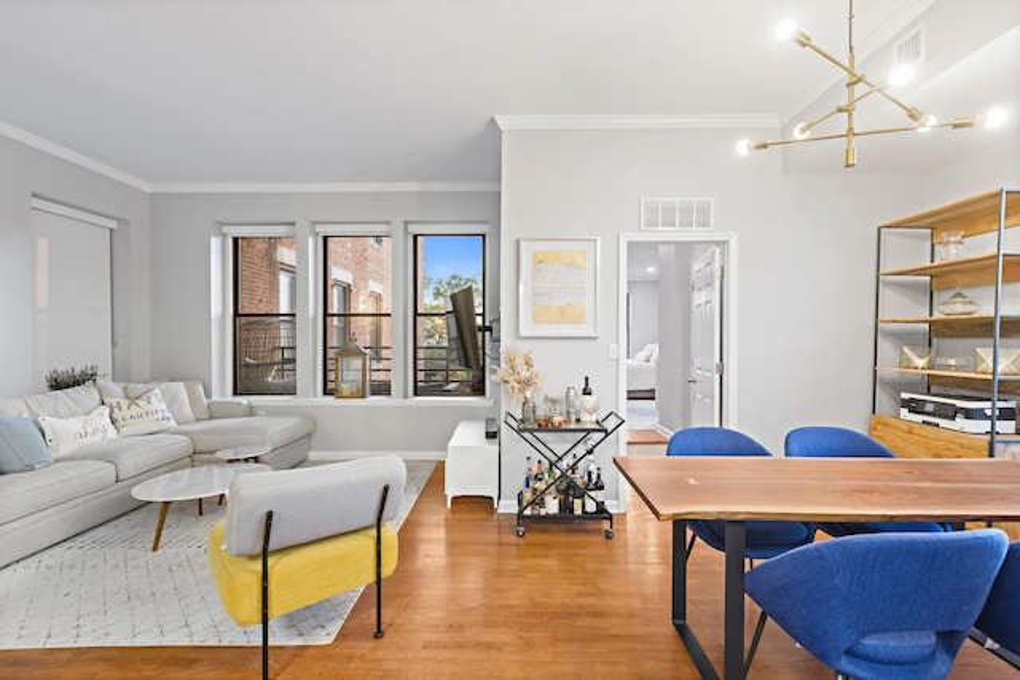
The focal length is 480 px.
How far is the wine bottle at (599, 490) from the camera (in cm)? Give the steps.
Edge pixels: (597, 467), (601, 512)
Physical span ~ 31.4 cm
Apparent span = sqrt((601 - 597)**2 + (512 - 467)**2) = 45 px
Distance = focal length * physical span / apparent span = 480 * 31.4 / 45 = 334.9 cm
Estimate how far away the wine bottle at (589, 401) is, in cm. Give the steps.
Edge pixels: (587, 375), (587, 422)
Physical span ~ 34.0 cm
Apparent span = 422 - 375 = 47 px
Distance = focal length * physical span / apparent span = 480 * 34.0 / 47 = 347.2 cm
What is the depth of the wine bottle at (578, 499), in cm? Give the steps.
Edge pixels: (577, 479), (578, 515)
Physical span ~ 25.7 cm
Apparent span = sqrt((578 - 577)**2 + (515 - 479)**2) = 36 px
Distance = focal length * physical span / apparent span = 480 * 25.7 / 36 = 342.7 cm
